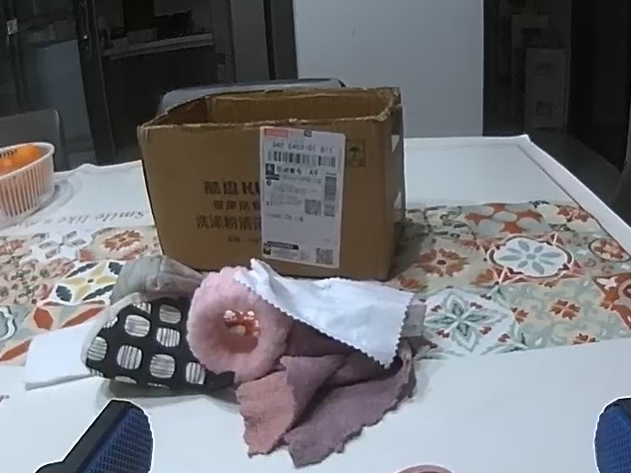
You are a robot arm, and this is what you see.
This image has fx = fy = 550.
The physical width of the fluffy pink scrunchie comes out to 0.074m.
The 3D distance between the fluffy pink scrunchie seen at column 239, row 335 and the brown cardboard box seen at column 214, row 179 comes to 0.174m.
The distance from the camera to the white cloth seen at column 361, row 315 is 0.371m.
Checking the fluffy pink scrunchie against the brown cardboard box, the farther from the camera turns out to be the brown cardboard box.
